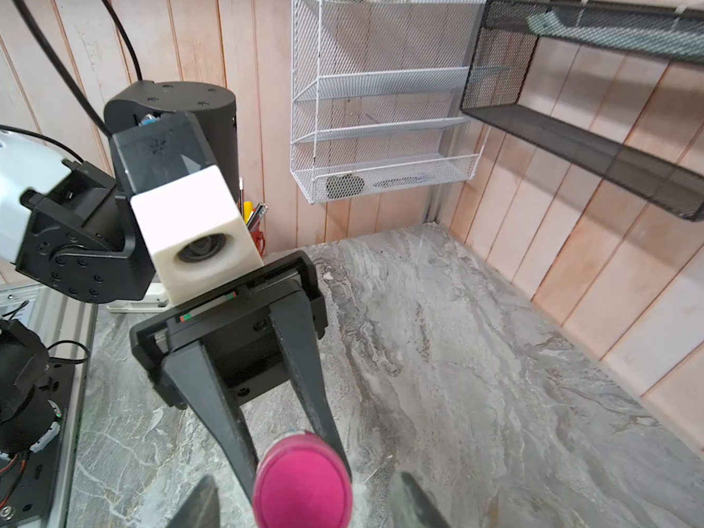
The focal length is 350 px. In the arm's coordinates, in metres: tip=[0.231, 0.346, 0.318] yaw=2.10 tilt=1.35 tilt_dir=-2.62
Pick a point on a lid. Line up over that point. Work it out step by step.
Lid: pixel (301, 507)
Going straight down, the gripper lands at: (310, 525)
Error right in the image ≈ -0.002 m
Error up in the image ≈ 0.005 m
Image right, in the arm's axes = (cos(yaw), sin(yaw)) = (cos(2.10), sin(2.10)) = (-0.505, 0.863)
Image up, in the arm's axes = (-sin(yaw), cos(yaw)) = (-0.863, -0.505)
Move = error right × image right + error up × image up = -0.002 × (-0.505, 0.863) + 0.005 × (-0.863, -0.505) = (-0.003, -0.004) m
Goal = tip + move = (0.231, 0.346) + (-0.003, -0.004) = (0.228, 0.342) m
Length of the move = √((-0.003)² + (-0.004)²) = 0.005 m
Lined up to begin with (within 0.02 m)? 0.005 < 0.02, so yes
